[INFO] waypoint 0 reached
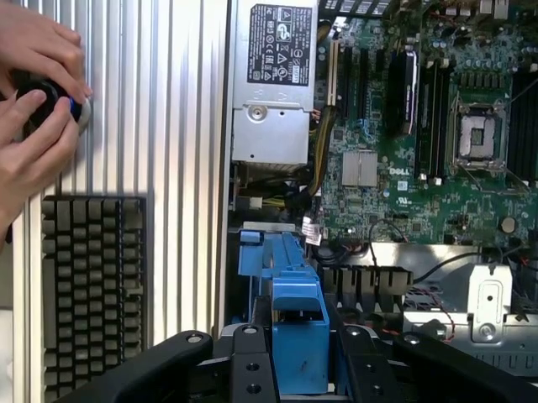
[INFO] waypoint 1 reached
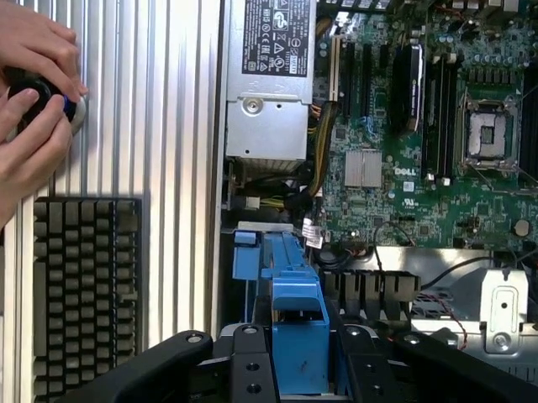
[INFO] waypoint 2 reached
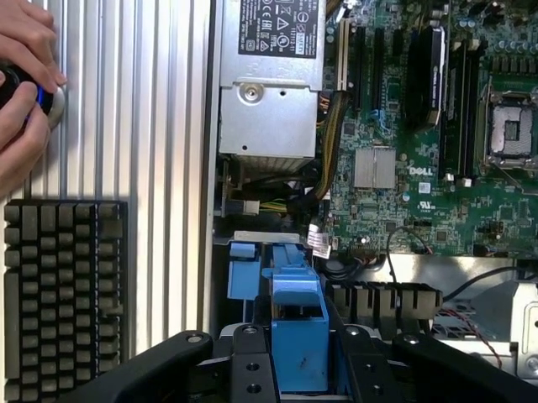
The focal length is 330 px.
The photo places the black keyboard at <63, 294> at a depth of 348 millimeters.
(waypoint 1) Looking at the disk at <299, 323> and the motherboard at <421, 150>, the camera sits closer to the disk.
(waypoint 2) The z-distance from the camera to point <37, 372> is 353 millimeters.
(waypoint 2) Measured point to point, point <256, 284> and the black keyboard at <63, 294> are 245 millimeters apart.
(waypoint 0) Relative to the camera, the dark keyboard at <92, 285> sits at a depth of 408 millimeters.
